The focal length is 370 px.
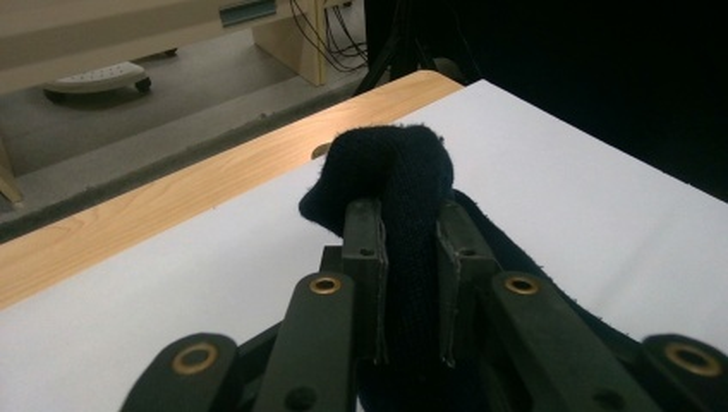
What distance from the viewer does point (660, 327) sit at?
0.275 metres

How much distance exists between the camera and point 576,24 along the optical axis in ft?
2.652

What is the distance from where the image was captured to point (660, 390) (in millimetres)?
54

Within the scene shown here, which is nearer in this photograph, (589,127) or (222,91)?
(589,127)

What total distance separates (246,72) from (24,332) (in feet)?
5.483

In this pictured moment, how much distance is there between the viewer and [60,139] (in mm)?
1374

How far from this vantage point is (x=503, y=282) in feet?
0.231

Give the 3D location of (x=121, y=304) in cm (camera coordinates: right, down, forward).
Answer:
(-18.4, 7.4, 27.9)

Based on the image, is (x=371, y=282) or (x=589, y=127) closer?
(x=371, y=282)

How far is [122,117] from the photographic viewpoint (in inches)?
58.20

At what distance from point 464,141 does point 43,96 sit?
6.234ft

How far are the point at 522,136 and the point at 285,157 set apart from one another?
27.6 centimetres

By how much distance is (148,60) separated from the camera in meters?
1.804

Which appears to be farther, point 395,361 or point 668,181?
point 668,181

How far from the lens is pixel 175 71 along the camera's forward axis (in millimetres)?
1741

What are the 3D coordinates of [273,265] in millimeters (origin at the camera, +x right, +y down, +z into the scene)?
(-75, 48, 305)

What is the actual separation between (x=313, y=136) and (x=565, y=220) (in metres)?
0.292

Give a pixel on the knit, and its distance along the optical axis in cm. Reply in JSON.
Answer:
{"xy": [404, 198], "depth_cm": 9.7}
